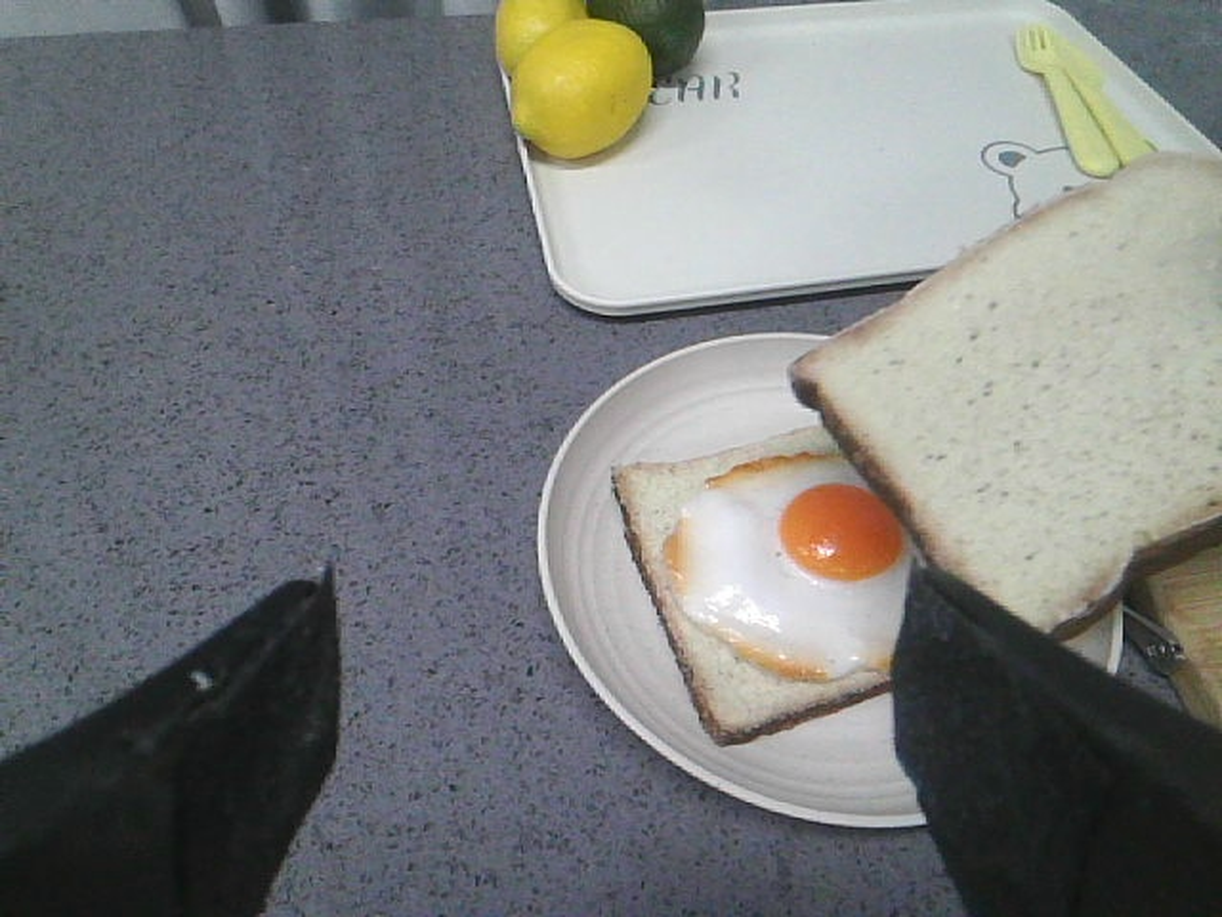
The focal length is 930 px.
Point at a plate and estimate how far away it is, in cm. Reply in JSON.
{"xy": [715, 396], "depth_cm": 39.1}
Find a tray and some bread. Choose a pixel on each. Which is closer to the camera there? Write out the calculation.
Tray: pixel (837, 144), depth ≈ 53.0 cm
Bread: pixel (1028, 405), depth ≈ 26.5 cm
Comparison: 26.5 < 53.0
Answer: bread
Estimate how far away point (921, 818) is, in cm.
27.7
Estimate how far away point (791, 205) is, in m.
0.49
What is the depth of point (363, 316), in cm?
43.3
